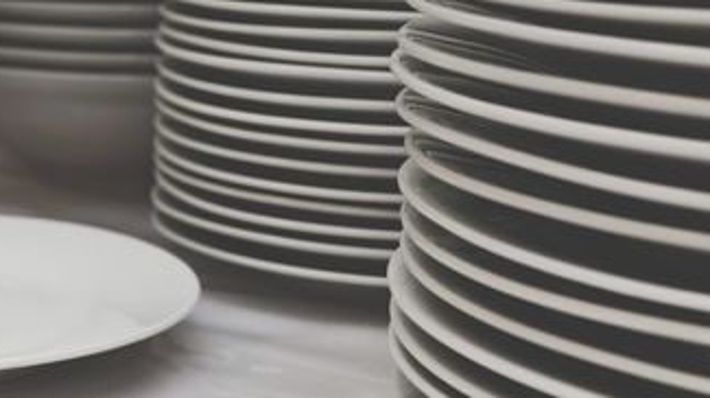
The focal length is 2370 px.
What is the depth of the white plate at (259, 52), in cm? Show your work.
Opposite edges: (159, 34), (386, 68)
Physical span ≈ 10.5 cm
Span in the image = √((386 - 159)² + (68 - 34)²) = 230 px
Depth = focal length · physical span / span in the image = 2370 · 10.5 / 230 = 108.2 cm
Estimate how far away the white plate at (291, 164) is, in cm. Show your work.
Opposite edges: (153, 149), (395, 191)
Physical span ≈ 11.3 cm
Span in the image = √((395 - 153)² + (191 - 149)²) = 246 px
Depth = focal length · physical span / span in the image = 2370 · 11.3 / 246 = 108.9 cm
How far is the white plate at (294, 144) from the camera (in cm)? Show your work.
Opposite edges: (154, 130), (397, 165)
Physical span ≈ 11.2 cm
Span in the image = √((397 - 154)² + (165 - 130)²) = 246 px
Depth = focal length · physical span / span in the image = 2370 · 11.2 / 246 = 107.9 cm
